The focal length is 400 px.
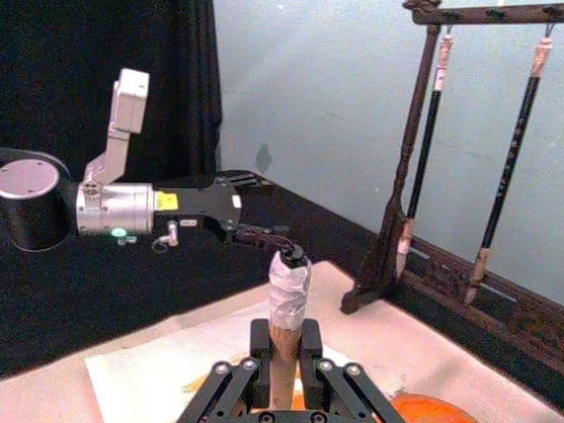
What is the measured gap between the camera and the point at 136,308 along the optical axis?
19.07 inches

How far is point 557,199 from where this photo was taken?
0.483 m

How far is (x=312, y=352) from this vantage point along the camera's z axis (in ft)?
0.468

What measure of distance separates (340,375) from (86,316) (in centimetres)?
42.7

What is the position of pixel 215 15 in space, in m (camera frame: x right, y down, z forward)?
(-0.169, -0.496, 0.988)

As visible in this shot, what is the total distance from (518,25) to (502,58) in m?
0.038

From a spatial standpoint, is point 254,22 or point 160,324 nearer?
point 160,324

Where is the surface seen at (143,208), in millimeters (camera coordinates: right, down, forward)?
(-147, -3, 417)

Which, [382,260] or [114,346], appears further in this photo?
[382,260]

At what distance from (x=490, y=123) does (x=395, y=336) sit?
300mm

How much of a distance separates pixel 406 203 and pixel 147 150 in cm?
69.6

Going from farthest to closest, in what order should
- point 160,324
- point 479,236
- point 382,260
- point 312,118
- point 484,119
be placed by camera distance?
1. point 312,118
2. point 479,236
3. point 484,119
4. point 382,260
5. point 160,324

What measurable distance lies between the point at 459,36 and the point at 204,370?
517 mm

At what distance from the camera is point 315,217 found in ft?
2.516

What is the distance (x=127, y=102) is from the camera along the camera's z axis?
323mm

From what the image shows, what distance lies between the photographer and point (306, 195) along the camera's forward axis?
0.857m

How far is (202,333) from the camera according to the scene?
44.2 cm

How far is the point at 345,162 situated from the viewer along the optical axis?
745 millimetres

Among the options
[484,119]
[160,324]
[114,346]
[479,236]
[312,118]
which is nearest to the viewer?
[114,346]

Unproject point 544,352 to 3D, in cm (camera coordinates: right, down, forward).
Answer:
(23.6, 12.7, 36.8)

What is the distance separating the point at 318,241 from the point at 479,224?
9.63 inches

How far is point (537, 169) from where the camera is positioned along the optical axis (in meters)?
0.492

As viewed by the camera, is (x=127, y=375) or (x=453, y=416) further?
(x=127, y=375)
